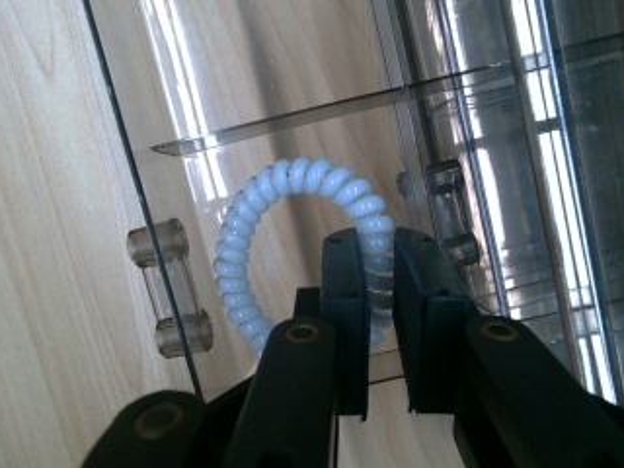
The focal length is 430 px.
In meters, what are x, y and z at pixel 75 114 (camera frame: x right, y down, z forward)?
(-0.100, -0.051, 0.186)

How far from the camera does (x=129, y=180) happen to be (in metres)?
0.190

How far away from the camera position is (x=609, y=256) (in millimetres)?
190

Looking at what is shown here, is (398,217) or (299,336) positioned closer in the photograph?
(299,336)

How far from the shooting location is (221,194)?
190 millimetres

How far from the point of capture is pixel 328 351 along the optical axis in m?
0.068

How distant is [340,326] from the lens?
78mm

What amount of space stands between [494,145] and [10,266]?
22.1cm

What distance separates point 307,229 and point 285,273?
0.074 feet

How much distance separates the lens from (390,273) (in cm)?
9.8

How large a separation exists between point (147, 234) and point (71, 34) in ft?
0.406

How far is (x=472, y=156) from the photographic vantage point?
0.189m

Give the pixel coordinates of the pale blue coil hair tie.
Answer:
[305, 242]

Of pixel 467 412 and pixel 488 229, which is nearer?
pixel 467 412

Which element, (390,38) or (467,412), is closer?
(467,412)

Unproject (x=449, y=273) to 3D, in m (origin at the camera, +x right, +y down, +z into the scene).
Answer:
(0.027, 0.008, 0.081)

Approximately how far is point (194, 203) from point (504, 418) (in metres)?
0.161

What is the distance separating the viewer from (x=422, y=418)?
8.03 inches
